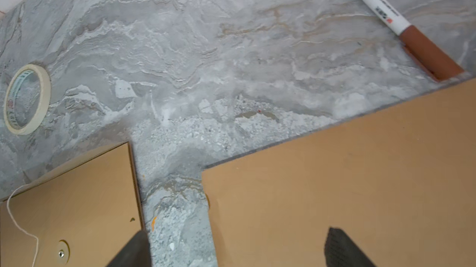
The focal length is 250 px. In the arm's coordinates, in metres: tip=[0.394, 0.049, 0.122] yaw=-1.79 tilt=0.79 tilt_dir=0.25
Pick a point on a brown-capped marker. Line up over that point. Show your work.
Brown-capped marker: pixel (378, 7)
Going straight down, the gripper lands at: (301, 204)
Gap right in the picture ~ 0.065 m
Gap up in the picture ~ 0.134 m
Picture right, in the arm's axes = (cos(yaw), sin(yaw)) = (cos(-1.79), sin(-1.79)) = (-0.217, -0.976)
Picture up, in the arm's axes = (-sin(yaw), cos(yaw)) = (0.976, -0.217)
Move = gap right * picture right + gap up * picture up = 0.065 * (-0.217, -0.976) + 0.134 * (0.976, -0.217) = (0.117, -0.093) m
New position = tip + move = (0.394, 0.049) + (0.117, -0.093) = (0.511, -0.044) m
Distance to move = sqrt(0.117**2 + (-0.093)**2) = 0.149 m
Already lined up (within 0.02 m)? 0.149 >= 0.02, so no
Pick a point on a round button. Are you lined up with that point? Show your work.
Round button: pixel (62, 254)
Going straight down, the gripper lands at: (301, 204)
Gap right in the picture ~ -0.267 m
Gap up in the picture ~ -0.069 m
Picture right, in the arm's axes = (cos(yaw), sin(yaw)) = (cos(-1.79), sin(-1.79)) = (-0.217, -0.976)
Picture up, in the arm's axes = (-sin(yaw), cos(yaw)) = (0.976, -0.217)
Move = gap right * picture right + gap up * picture up = -0.267 * (-0.217, -0.976) + (-0.069) * (0.976, -0.217) = (-0.009, 0.276) m
New position = tip + move = (0.394, 0.049) + (-0.009, 0.276) = (0.385, 0.325) m
Distance to move = sqrt((-0.009)**2 + 0.276**2) = 0.276 m
Lined up (within 0.02 m)? 0.276 >= 0.02, so no
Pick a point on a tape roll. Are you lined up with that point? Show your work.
Tape roll: pixel (27, 100)
Going straight down, the gripper lands at: (301, 204)
Gap right in the picture ~ -0.390 m
Gap up in the picture ~ 0.107 m
Picture right, in the arm's axes = (cos(yaw), sin(yaw)) = (cos(-1.79), sin(-1.79)) = (-0.217, -0.976)
Picture up, in the arm's axes = (-sin(yaw), cos(yaw)) = (0.976, -0.217)
Move = gap right * picture right + gap up * picture up = -0.390 * (-0.217, -0.976) + 0.107 * (0.976, -0.217) = (0.189, 0.357) m
New position = tip + move = (0.394, 0.049) + (0.189, 0.357) = (0.583, 0.406) m
Distance to move = sqrt(0.189**2 + 0.357**2) = 0.404 m
Lined up (within 0.02 m)? 0.404 >= 0.02, so no
